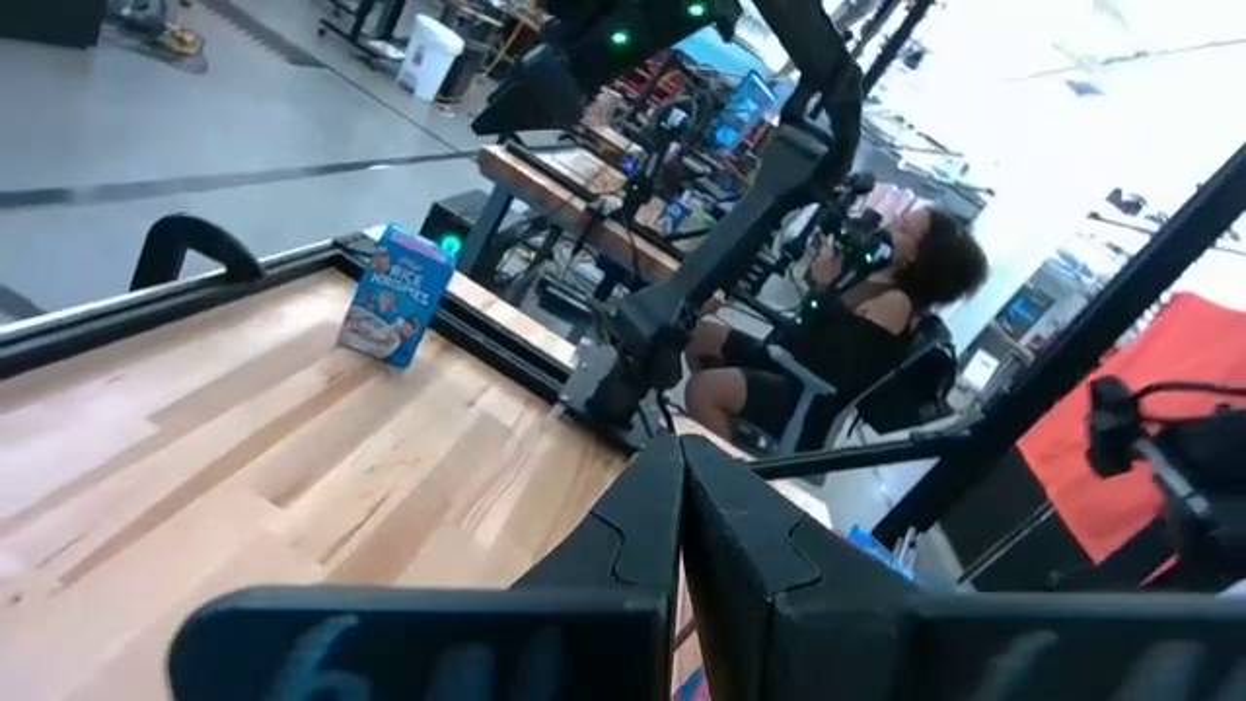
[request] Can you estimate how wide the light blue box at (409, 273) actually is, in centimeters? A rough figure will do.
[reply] Around 7 cm across.
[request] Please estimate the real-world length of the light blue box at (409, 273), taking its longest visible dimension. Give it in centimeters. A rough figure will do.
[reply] Roughly 13 cm at its longest.
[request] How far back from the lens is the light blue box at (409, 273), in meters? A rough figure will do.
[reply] The light blue box at (409, 273) sits about 0.61 m away.
